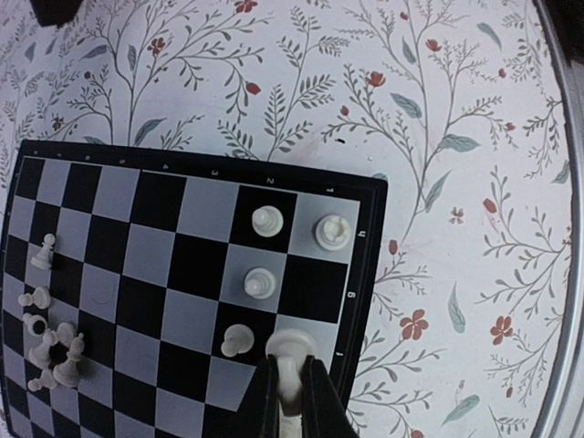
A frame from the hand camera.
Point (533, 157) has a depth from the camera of 6.6 inches.
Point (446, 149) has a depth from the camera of 6.8 inches.
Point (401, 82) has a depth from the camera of 7.2 inches.
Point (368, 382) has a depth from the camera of 6.4 inches.
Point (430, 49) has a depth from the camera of 7.2 inches.
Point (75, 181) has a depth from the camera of 6.9 inches.
